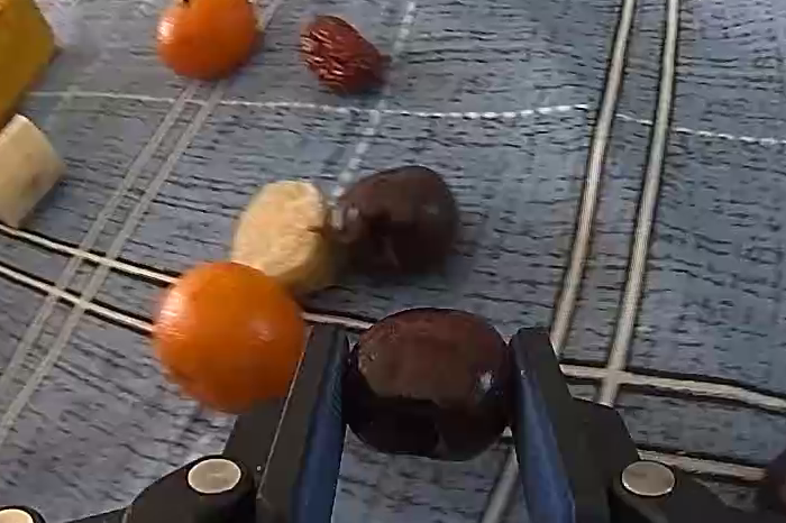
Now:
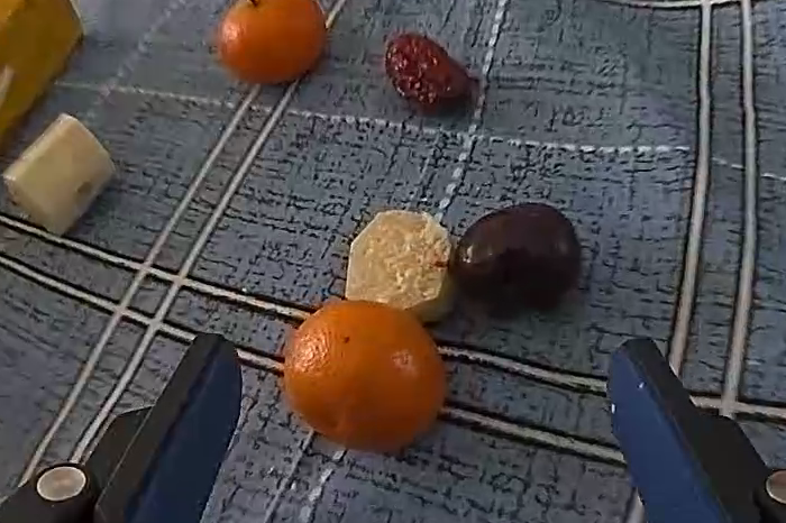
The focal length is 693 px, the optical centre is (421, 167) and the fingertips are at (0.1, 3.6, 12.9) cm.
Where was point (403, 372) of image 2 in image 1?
[259, 334]
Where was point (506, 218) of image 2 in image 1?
[376, 181]
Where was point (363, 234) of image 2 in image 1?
[253, 205]
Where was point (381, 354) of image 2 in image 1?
[238, 316]
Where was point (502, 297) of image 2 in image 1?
[384, 266]
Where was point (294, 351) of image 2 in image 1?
[161, 313]
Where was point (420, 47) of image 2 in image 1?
[329, 29]
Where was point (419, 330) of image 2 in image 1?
[282, 294]
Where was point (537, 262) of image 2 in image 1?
[405, 225]
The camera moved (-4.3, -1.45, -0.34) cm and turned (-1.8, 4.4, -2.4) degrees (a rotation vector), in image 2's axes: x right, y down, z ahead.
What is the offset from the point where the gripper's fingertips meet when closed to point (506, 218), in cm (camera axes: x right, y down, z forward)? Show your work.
Same point in image 1: (376, 181)
Lens distortion: small
Without the rotation = (376, 181) rotated by (1.8, -4.4, 2.4) degrees = (322, 156)
Shift in x = 322 - 506 = -184 px
Pixels from centre = 322 - 421 = -99 px
Depth = (focal length * move right - pixels from centre * move ahead) / shift = (693 * (-4.3) - (-99) * (-0.34)) / (-184) = (-2979.9 - 33.66) / (-184) = -3013.56 / (-184) = 16.4 cm
Right of the camera = (x - centre x) * depth / focal length = (506 - 421) * 16.4 / 693 = 2.0 cm
Down from the camera = (y - centre y) * depth / focal length = (218 - 167) * 16.4 / 693 = 1.2 cm
From the fingertips = (right, down, depth) - fingertips = (2.0, 1.2, 16.4) - (0.1, 3.6, 12.9) = (1.9, -2.4, 3.5) cm
Between the fingers? no
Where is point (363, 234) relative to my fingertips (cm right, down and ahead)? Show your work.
Same point in image 1: (253, 205)
Lens distortion: small
Without the rotation = (253, 205) rotated by (1.8, -4.4, 2.4) degrees = (195, 175)
Shift in x = 195 - 363 = -168 px
Pixels from centre = 195 - 421 = -226 px
Depth = (focal length * move right - pixels from centre * move ahead) / shift = (693 * (-4.3) - (-226) * (-0.34)) / (-168) = (-2979.9 - 76.84) / (-168) = -3056.74 / (-168) = 18.2 cm
Right of the camera = (x - centre x) * depth / focal length = (363 - 421) * 18.2 / 693 = -1.5 cm
Down from the camera = (y - centre y) * depth / focal length = (234 - 167) * 18.2 / 693 = 1.8 cm
From the fingertips = (right, down, depth) - fingertips = (-1.5, 1.8, 18.2) - (0.1, 3.6, 12.9) = (-1.6, -1.8, 5.3) cm
Between the fingers? no
